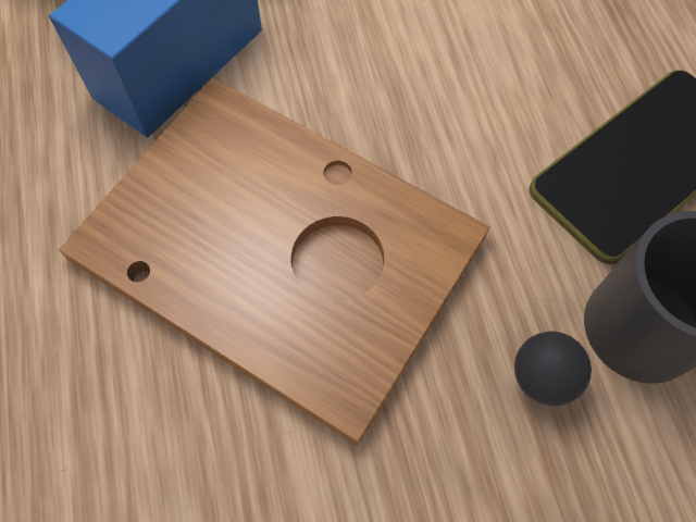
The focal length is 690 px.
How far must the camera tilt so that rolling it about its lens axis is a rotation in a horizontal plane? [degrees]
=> 24 deg
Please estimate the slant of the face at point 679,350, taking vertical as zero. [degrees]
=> 0 deg
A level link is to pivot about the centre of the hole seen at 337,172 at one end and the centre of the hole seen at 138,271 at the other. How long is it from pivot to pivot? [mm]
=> 133 mm
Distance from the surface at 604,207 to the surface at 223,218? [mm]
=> 233 mm
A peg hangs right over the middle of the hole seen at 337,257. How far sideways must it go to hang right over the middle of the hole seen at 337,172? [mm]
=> 58 mm
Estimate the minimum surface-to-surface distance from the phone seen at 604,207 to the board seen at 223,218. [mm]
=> 41 mm
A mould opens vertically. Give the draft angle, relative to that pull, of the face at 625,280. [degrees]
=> 0 deg
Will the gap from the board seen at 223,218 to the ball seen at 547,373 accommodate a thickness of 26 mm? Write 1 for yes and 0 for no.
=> 1
